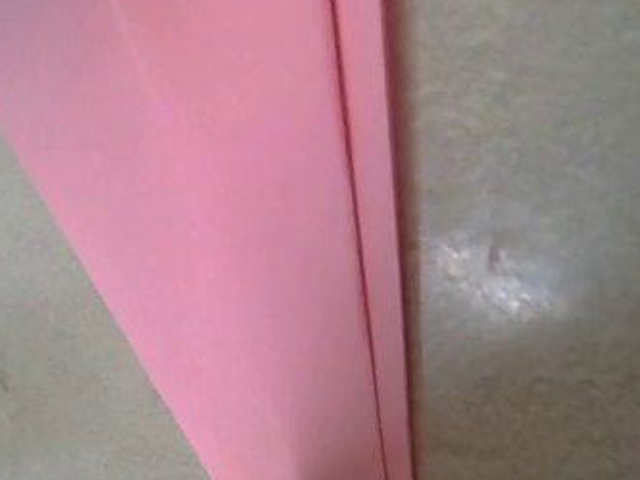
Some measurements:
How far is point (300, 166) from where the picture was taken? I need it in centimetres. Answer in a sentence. I'd estimate 7.6 centimeters.
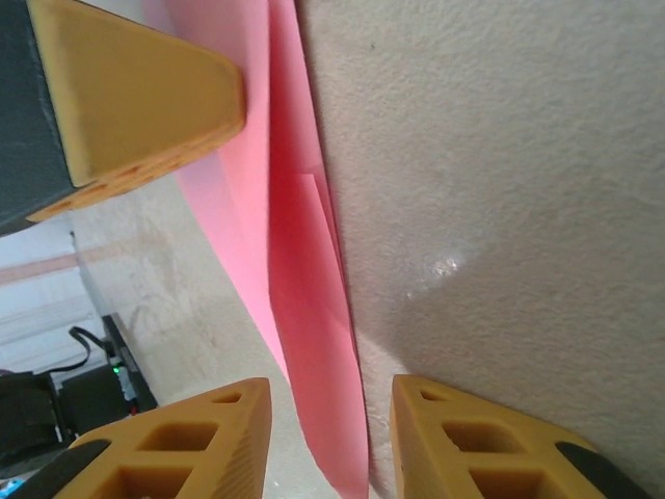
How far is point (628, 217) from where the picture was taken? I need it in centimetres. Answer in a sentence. I'd estimate 5.2 centimeters.
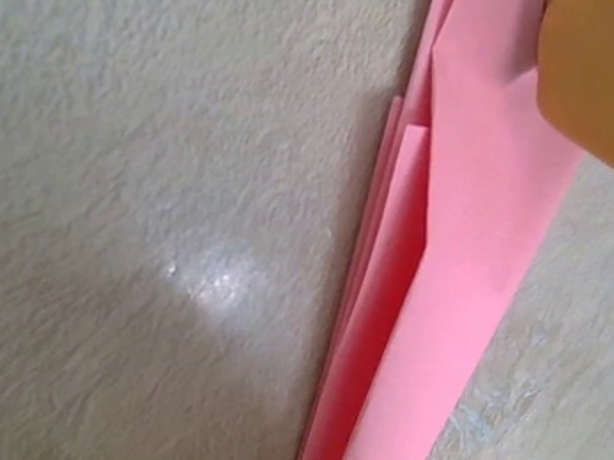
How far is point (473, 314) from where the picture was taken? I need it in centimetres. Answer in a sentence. I'd estimate 10.2 centimeters.
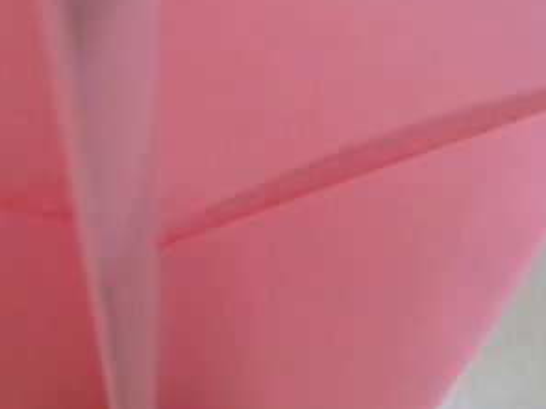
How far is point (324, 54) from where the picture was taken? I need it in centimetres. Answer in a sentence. I'd estimate 10.8 centimeters.
